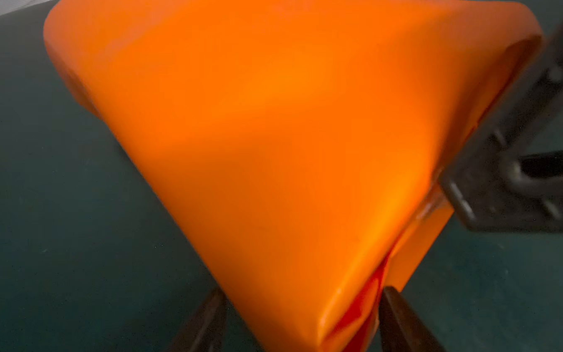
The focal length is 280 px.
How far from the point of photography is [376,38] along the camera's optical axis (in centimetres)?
9.7

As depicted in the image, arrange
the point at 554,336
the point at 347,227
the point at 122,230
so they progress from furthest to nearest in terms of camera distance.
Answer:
the point at 122,230 → the point at 554,336 → the point at 347,227

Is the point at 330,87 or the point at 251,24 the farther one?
the point at 251,24

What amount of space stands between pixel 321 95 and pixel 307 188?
31 millimetres

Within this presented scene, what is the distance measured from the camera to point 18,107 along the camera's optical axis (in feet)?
0.803

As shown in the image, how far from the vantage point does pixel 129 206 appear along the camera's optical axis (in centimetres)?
17.6

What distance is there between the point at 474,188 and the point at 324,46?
0.066 m

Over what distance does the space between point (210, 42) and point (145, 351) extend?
126 millimetres

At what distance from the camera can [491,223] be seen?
8.1 cm

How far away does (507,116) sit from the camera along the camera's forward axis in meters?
0.070

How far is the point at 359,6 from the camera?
111mm

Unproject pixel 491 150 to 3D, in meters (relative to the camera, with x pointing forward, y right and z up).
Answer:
(0.074, 0.059, 0.007)

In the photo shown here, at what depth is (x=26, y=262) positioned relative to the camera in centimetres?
16.5

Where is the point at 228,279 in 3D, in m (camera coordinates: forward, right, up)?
(0.072, -0.012, -0.023)

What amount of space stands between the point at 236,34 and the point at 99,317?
0.447 ft

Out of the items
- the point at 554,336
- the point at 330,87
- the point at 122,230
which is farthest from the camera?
the point at 122,230

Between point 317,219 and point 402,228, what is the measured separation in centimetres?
2.4

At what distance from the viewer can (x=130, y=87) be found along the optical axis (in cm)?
10.6

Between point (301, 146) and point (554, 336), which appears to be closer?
point (301, 146)

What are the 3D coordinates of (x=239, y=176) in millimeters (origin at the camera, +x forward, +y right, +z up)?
(78, -11, 0)

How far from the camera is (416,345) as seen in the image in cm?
7.0

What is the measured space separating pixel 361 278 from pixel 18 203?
219mm
